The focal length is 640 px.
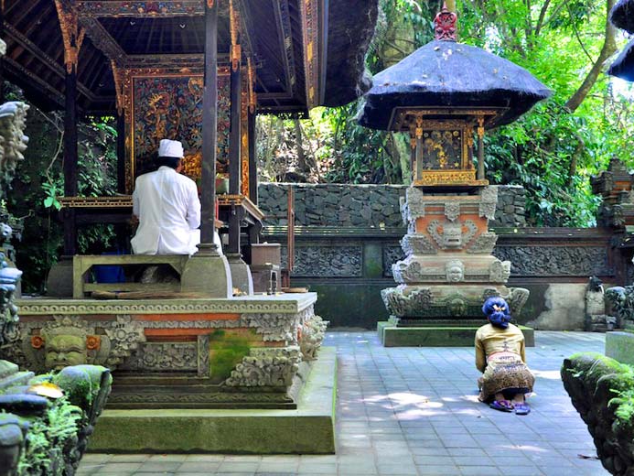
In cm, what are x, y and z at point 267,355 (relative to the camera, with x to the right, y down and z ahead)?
(-37, 88, 481)

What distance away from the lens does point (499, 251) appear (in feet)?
48.4

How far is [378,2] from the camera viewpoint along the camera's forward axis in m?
7.33

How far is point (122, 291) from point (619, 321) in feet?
39.4

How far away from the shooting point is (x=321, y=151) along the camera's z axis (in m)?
23.4

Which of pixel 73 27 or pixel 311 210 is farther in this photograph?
pixel 311 210

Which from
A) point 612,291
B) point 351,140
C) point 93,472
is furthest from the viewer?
point 351,140

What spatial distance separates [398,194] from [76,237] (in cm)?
989

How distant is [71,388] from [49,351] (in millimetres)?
2104

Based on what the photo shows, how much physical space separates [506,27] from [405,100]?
8.79 meters

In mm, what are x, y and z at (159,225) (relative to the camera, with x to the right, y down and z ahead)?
(-1429, -112, 5803)

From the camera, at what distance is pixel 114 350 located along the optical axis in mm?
4725

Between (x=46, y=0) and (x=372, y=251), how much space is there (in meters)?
9.39

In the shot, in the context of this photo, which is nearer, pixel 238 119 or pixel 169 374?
pixel 169 374

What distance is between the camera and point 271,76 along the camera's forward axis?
9.17 meters

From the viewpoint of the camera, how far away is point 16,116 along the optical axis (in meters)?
2.53

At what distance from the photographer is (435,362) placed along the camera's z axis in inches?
365

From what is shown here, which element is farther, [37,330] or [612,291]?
[612,291]

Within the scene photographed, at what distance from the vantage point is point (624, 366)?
11.7 ft

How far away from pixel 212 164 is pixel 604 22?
19502 mm

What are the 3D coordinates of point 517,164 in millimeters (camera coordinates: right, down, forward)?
(5661, -2081, 18163)

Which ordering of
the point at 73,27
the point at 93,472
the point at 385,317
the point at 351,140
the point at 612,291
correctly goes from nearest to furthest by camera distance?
the point at 93,472, the point at 73,27, the point at 612,291, the point at 385,317, the point at 351,140

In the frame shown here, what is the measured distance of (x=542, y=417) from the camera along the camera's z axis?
5.84m
